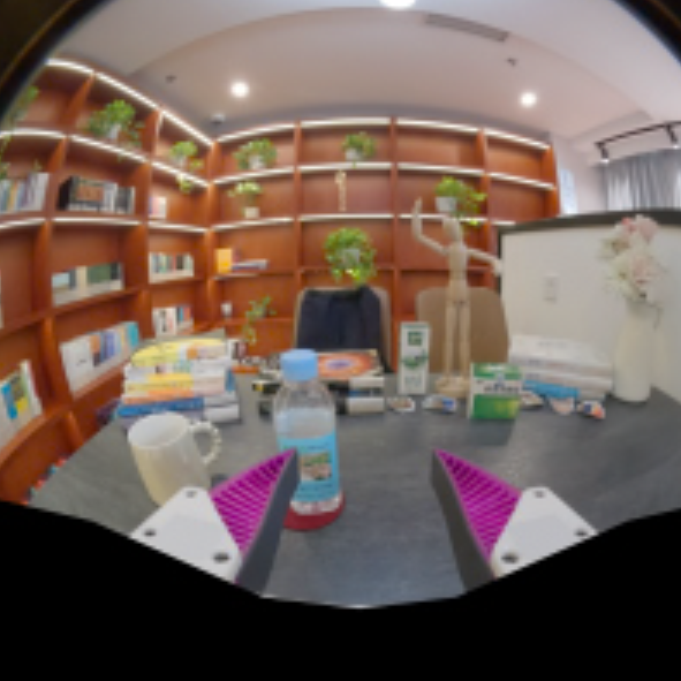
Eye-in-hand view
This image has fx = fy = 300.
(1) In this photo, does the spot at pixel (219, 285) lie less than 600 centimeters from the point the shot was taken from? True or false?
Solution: True
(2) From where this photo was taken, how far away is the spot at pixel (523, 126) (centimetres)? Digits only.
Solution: 180
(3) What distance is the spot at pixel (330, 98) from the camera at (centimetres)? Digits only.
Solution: 181
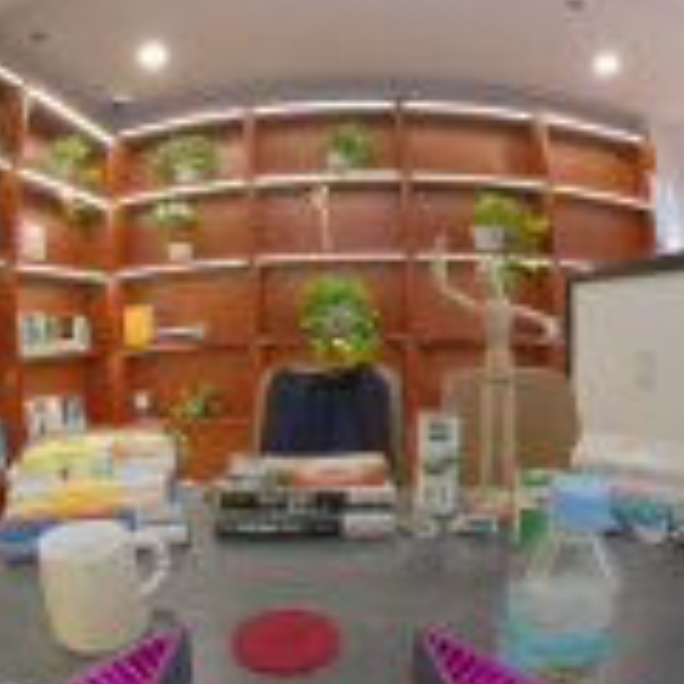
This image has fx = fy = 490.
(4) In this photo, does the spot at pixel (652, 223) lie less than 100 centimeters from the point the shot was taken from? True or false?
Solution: False
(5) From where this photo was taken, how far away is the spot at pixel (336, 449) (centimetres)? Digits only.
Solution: 117
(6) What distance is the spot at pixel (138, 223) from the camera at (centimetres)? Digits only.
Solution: 262
